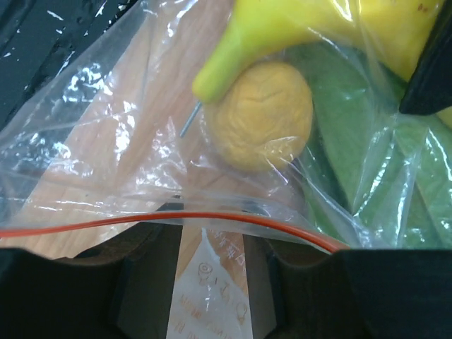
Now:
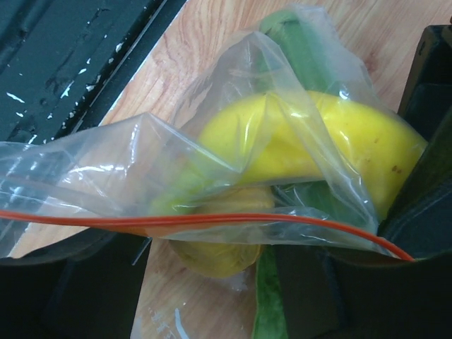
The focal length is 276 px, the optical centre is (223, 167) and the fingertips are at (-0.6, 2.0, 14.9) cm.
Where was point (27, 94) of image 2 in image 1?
[66, 12]
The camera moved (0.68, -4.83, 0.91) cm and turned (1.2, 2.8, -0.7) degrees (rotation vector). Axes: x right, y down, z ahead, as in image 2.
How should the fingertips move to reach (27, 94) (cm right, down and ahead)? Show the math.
Same point in image 1: (66, 12)
Lens distortion: small
With the camera's turn undone = (66, 12) rotated by (-1.2, -2.8, 0.7) degrees = (52, 13)
Shift in y = 13 - 94 = -81 px
Pixels from centre = 13 - 167 = -154 px
Depth = (focal length · move down - pixels from centre · move ahead) / shift = (276 · (-4.83) - (-154) · 0.91) / (-81) = (-1333.08 - (-140.14)) / (-81) = -1192.94 / (-81) = 14.7 cm
Right of the camera ≈ -10.6 cm
Down from the camera ≈ -3.9 cm
From the fingertips = (right, down, depth) - fingertips = (-10.6, -3.9, 14.7) - (-0.6, 2.0, 14.9) = (-10.0, -5.9, -0.2) cm
Would the fingertips close on that exact spot? no
